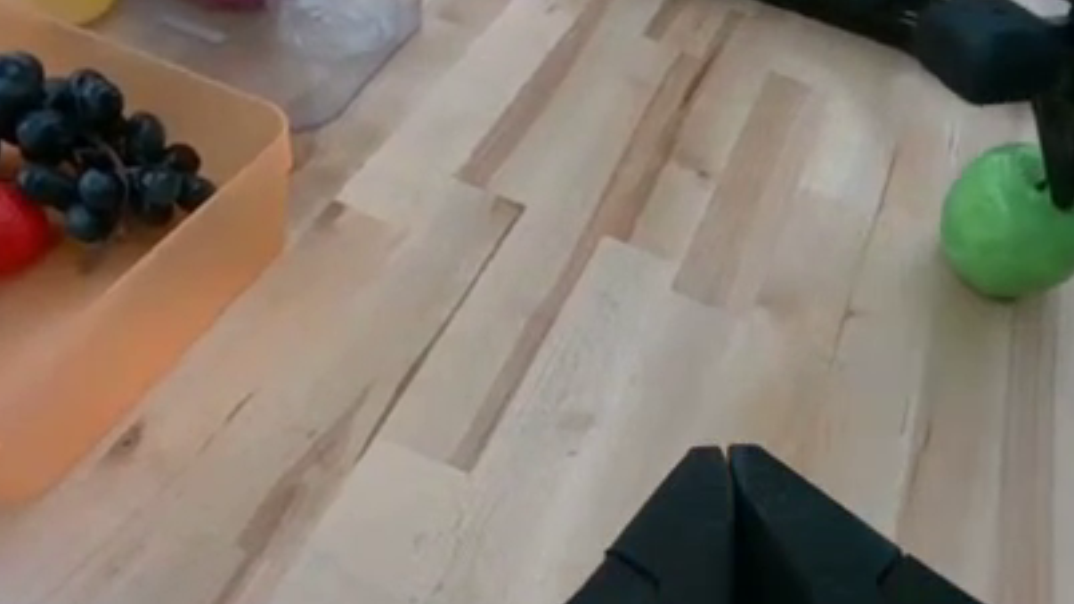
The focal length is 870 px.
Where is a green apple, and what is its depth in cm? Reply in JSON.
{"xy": [1019, 220], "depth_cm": 43.4}
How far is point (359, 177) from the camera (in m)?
0.451
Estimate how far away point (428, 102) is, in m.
0.497
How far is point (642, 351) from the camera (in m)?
0.414
